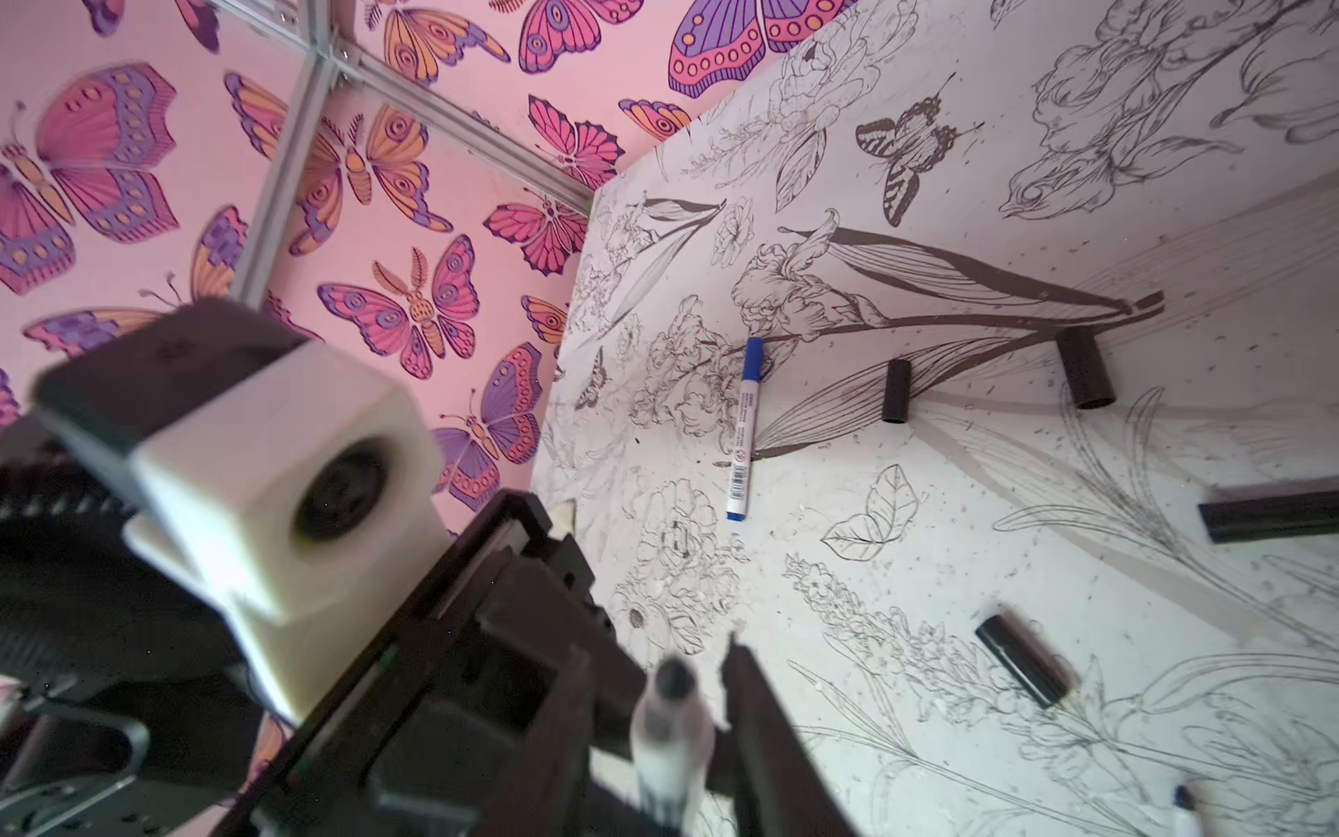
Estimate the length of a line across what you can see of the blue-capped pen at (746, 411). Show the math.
Real size ≈ 13.7 cm
Edges: (735, 521), (755, 337)
Size in the image = √((755 - 735)² + (521 - 337)²) = 185 px
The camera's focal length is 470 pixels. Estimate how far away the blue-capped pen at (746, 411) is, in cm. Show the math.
Distance from the camera = focal length × real size / size in the image = 470 × 13.7 / 185 = 34.8 cm
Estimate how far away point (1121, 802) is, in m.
0.179
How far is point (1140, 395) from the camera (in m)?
0.200
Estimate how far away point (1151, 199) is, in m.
0.212
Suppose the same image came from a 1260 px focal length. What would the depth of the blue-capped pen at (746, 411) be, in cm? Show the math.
Distance from the camera = focal length × real size / size in the image = 1260 × 13.7 / 185 = 93.3 cm
